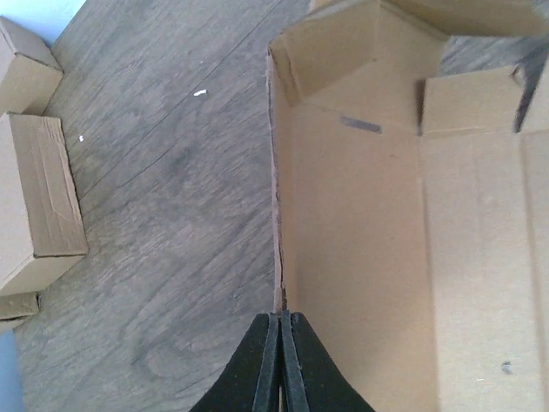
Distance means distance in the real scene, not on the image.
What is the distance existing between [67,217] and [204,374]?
228mm

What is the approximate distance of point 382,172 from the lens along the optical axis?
182 mm

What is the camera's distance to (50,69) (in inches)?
16.43

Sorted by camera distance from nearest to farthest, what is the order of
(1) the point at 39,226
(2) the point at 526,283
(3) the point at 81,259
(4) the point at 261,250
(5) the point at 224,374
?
(5) the point at 224,374
(2) the point at 526,283
(4) the point at 261,250
(1) the point at 39,226
(3) the point at 81,259

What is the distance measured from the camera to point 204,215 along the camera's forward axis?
0.287 metres

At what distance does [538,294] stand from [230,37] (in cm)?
28.3

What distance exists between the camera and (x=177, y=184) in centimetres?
30.7

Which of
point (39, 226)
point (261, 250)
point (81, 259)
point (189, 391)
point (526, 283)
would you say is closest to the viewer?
point (526, 283)

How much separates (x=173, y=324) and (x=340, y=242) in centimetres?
19.3

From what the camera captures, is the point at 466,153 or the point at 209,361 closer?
the point at 466,153

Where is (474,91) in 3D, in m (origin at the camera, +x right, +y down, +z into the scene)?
(0.108, -0.062, 0.181)

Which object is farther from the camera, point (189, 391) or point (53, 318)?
point (53, 318)

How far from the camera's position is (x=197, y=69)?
0.310 metres

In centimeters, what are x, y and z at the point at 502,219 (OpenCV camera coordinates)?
(11.7, 0.7, 17.2)

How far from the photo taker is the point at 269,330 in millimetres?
79

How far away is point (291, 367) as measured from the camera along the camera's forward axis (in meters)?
0.065

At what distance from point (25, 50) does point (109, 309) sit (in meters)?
0.320

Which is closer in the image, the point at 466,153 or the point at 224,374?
the point at 224,374

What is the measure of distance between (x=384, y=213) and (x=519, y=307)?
0.080 meters

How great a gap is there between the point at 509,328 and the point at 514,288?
0.79 inches

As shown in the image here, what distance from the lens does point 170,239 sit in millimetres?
304

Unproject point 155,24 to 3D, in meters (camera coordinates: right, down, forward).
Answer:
(-0.122, -0.185, 0.348)

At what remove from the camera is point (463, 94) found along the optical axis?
18.2 cm
